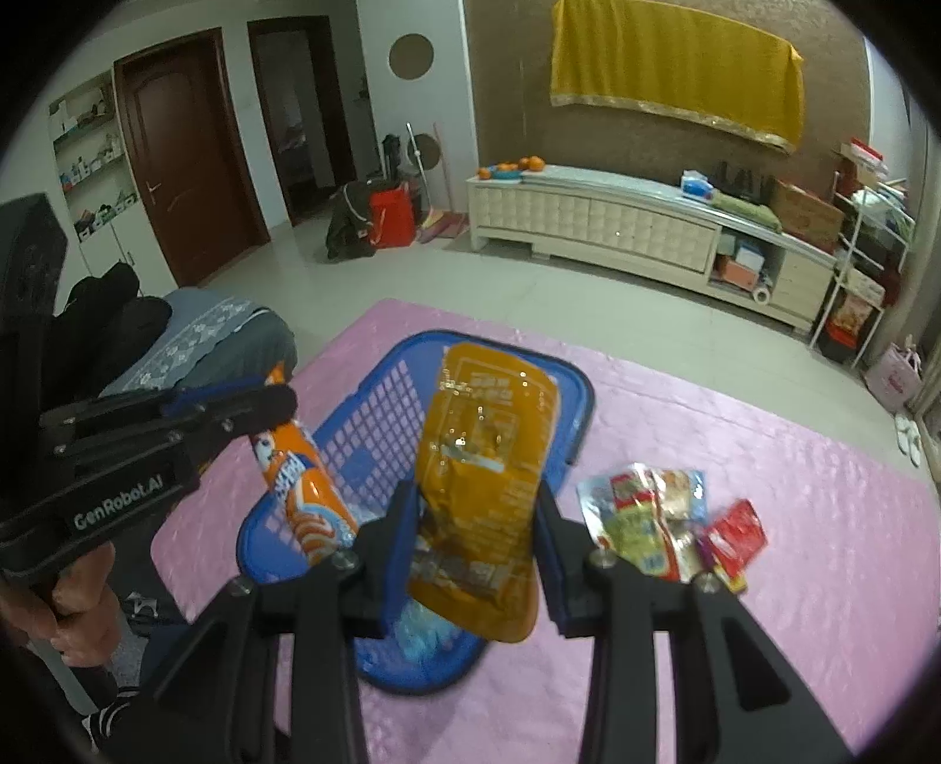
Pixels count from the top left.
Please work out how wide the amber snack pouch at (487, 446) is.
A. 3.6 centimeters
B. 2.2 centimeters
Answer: A
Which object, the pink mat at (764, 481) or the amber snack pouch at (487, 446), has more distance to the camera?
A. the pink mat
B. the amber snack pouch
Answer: A
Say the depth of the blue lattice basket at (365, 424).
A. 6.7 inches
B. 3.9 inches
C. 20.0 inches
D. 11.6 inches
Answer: D
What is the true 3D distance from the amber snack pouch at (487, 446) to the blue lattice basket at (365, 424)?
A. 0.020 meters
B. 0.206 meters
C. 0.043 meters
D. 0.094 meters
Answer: B
